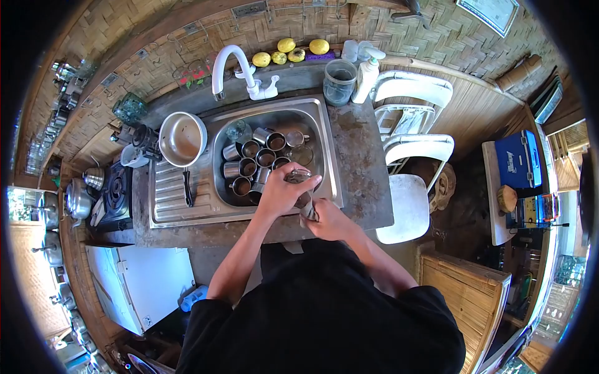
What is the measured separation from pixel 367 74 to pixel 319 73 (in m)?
0.17

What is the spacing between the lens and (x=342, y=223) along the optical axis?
371 millimetres

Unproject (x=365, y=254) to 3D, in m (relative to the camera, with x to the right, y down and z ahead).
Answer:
(0.132, 0.121, 0.366)

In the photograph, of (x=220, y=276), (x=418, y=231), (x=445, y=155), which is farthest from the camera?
(x=418, y=231)

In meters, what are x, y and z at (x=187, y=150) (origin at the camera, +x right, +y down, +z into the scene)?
(-0.423, -0.169, 0.606)

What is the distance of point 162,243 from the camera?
57.4 cm

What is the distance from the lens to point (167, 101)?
0.51 meters

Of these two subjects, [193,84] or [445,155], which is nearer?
[193,84]

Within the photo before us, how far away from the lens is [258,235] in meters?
0.36

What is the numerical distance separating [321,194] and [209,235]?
15.44 inches

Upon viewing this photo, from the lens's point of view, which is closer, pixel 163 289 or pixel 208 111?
pixel 208 111

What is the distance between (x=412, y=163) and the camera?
1.27 m

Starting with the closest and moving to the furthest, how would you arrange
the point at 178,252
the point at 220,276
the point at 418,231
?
the point at 220,276 → the point at 418,231 → the point at 178,252

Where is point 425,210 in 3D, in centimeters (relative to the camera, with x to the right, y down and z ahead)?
(72.0, 8.9, 94.5)

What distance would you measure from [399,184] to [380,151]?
0.53 metres

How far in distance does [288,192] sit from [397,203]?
0.84 m

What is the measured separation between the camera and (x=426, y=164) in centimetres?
120.8

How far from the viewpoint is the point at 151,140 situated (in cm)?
50.5

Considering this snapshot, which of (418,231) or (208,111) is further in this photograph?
(418,231)

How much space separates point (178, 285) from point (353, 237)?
139.9cm

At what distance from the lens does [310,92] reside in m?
0.61

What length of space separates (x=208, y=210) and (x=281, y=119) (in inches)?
16.25

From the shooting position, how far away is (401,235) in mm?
944
